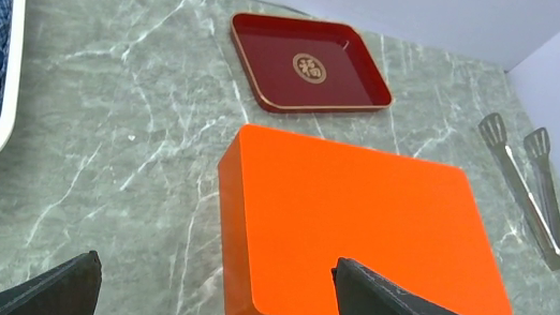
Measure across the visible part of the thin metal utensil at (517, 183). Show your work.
True size: about 27.6 cm
Endpoints: (486, 116), (557, 268)
Size in pixels = sqrt((557 - 486)^2 + (268 - 116)^2) = 168 px
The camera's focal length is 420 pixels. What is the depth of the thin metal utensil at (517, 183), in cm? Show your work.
Depth = focal length * true size / size in pixels = 420 * 27.6 / 168 = 69.0 cm
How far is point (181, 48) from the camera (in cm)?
53.9
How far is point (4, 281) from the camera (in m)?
0.35
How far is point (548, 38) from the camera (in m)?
0.82
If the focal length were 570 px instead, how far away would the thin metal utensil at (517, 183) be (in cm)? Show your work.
Depth = focal length * true size / size in pixels = 570 * 27.6 / 168 = 93.6 cm
